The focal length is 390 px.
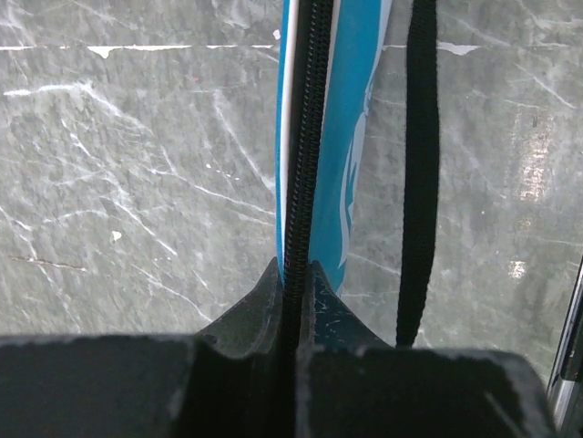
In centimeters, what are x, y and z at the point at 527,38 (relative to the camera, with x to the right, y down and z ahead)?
(16.7, -12.7, 26.5)

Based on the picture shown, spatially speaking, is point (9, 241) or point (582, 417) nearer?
point (582, 417)

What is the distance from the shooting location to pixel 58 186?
421 mm

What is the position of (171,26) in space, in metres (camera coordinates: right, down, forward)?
(-0.099, -0.160, 0.334)

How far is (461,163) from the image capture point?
30.3cm

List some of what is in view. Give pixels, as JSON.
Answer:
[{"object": "bag", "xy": [342, 137]}]

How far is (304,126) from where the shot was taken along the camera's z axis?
0.332 feet

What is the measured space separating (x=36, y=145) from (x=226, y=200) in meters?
0.209

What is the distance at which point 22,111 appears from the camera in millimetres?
403

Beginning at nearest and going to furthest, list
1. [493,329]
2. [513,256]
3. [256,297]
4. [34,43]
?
1. [256,297]
2. [513,256]
3. [493,329]
4. [34,43]

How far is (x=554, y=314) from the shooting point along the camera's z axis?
32.0cm

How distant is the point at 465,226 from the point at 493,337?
110 millimetres

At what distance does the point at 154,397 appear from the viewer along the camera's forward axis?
0.032m

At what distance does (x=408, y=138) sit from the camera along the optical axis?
1.012 ft

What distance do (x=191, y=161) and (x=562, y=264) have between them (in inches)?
13.05

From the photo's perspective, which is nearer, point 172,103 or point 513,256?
point 513,256

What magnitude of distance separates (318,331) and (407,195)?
0.858 ft

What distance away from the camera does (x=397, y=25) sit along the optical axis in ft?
0.937
